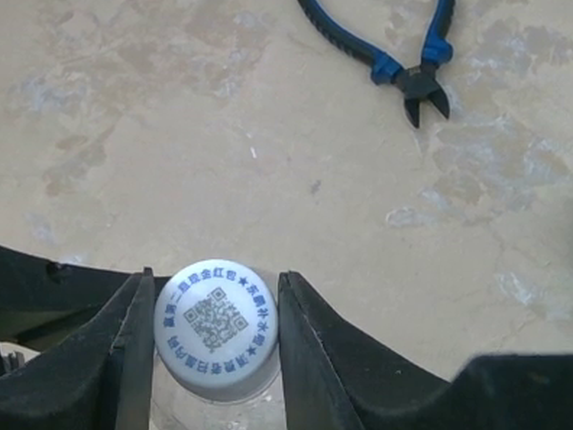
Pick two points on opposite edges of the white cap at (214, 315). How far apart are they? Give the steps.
True span: about 2.9 cm
Endpoints: (213, 259), (217, 400)
Apparent span = sqrt((217 - 213)^2 + (400 - 259)^2) = 141 px
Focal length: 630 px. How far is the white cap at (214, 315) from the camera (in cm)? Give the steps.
Depth = focal length * true span / apparent span = 630 * 2.9 / 141 = 13.0 cm
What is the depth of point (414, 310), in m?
0.392
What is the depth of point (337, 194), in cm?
43.1
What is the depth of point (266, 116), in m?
0.466
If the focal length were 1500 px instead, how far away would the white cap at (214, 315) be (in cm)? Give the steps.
Depth = focal length * true span / apparent span = 1500 * 2.9 / 141 = 30.9 cm
